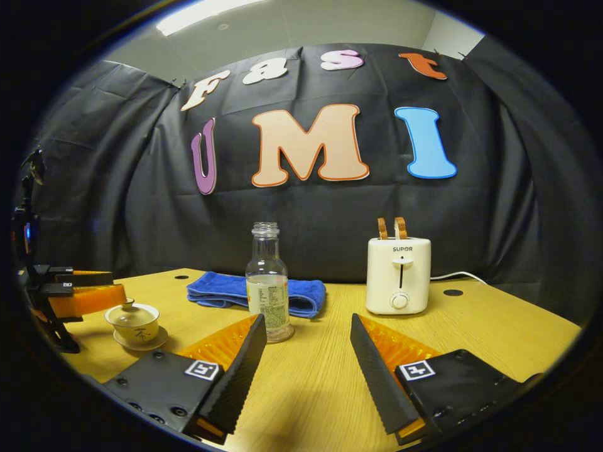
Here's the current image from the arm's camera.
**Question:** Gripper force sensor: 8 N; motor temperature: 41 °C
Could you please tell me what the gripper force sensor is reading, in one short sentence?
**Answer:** The gripper force sensor reads 8 N.

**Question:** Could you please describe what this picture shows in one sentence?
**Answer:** A wide-angle view from between two gripper fingers shows a wooden table with a bottle, a folded cloth, a toaster and a lidded cup, in front of a black curtain decorated with large colourful letters.

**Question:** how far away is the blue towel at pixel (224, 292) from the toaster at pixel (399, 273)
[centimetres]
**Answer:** 35.0

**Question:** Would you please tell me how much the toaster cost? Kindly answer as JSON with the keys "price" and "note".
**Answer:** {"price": null, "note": "The price can't be told from the photo."}

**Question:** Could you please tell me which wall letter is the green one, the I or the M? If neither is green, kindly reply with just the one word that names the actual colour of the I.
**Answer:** Blue

